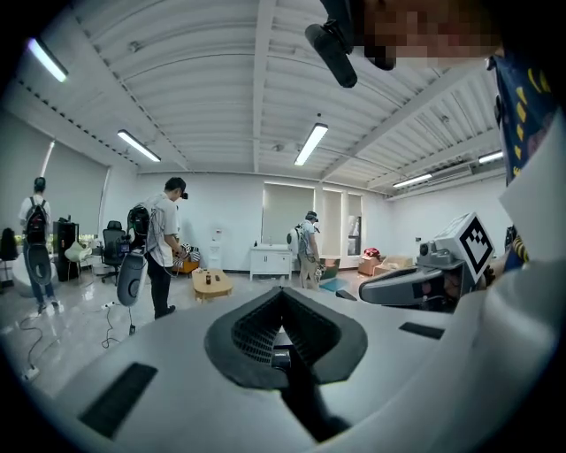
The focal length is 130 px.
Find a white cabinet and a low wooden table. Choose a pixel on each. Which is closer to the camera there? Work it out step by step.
White cabinet: pixel (271, 260), depth ≈ 314.2 cm
Low wooden table: pixel (216, 288), depth ≈ 146.4 cm
Comparison: 146.4 < 314.2
Closer to the camera: low wooden table
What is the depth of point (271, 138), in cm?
233.7
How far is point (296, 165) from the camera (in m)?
3.468
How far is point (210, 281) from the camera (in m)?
1.553
